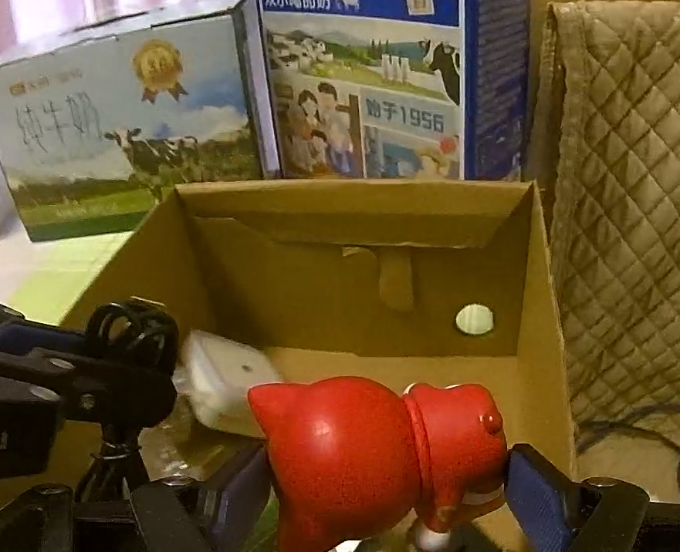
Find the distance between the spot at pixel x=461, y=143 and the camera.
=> It's roughly 42.1 cm from the lens.
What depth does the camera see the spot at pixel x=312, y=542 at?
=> 12.7 cm from the camera.
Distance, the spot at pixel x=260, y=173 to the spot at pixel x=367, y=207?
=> Just about 23.9 cm.
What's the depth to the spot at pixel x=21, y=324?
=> Around 16.6 cm.
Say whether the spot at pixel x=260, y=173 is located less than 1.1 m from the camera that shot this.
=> yes
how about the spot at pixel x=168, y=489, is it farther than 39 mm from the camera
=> yes
